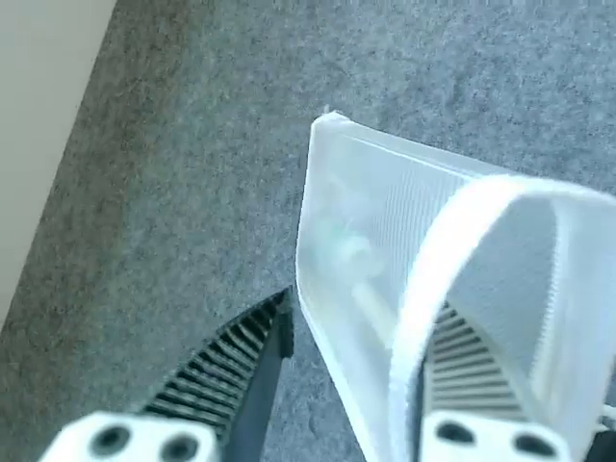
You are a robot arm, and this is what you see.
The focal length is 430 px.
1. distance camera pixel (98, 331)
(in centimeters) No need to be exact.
40 centimeters
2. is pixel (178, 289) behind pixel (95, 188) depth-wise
no
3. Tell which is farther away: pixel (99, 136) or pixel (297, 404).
pixel (99, 136)
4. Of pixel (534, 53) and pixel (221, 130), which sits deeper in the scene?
pixel (221, 130)
